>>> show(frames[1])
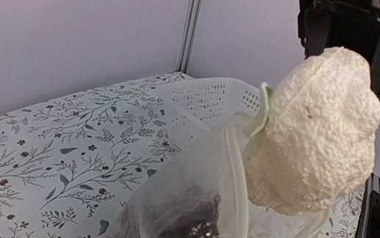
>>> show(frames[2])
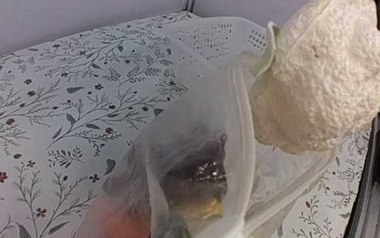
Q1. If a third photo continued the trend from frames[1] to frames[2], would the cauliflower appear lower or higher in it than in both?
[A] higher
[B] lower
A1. [A] higher

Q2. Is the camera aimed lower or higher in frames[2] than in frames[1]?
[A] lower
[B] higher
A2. [A] lower

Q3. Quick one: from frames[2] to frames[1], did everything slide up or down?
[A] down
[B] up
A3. [A] down

